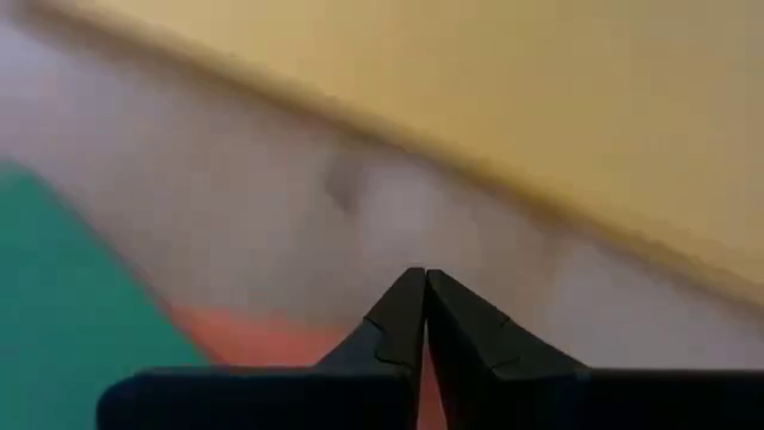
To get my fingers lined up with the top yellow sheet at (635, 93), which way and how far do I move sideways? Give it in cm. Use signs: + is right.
+6.9
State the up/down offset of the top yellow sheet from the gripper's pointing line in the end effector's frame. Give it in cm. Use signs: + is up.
+5.1
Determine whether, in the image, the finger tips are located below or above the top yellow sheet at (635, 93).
below
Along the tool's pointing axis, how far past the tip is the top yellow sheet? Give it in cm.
3.1
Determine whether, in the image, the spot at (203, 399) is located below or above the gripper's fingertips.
below
